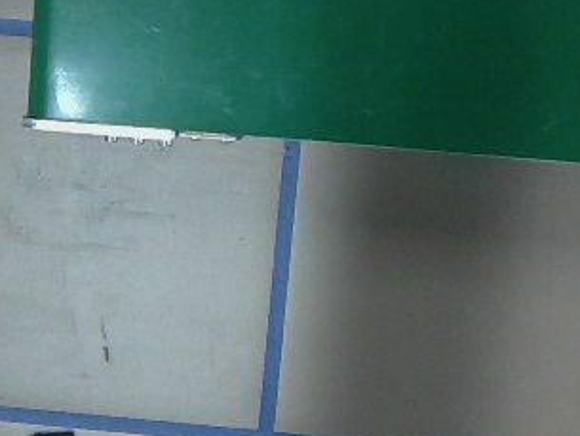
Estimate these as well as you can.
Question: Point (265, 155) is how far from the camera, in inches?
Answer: 20.7 inches

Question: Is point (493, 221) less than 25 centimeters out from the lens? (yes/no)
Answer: No

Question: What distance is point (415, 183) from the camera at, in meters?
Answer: 0.528 meters

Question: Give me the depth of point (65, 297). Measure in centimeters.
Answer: 54.5 centimeters

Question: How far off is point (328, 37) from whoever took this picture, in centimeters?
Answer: 43.9 centimeters

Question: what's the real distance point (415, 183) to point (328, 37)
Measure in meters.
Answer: 0.127 meters

